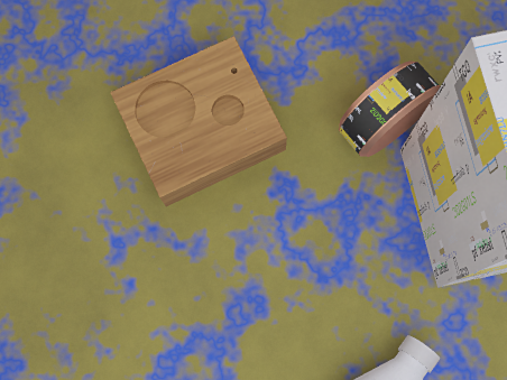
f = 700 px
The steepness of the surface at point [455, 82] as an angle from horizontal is 90°.
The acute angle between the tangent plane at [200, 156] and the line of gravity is 90°.
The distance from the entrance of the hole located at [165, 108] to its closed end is 0.6 cm.
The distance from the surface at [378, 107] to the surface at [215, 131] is 13.6 cm.
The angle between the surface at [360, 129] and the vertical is 30°.
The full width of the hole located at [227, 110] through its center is 2.7 cm.
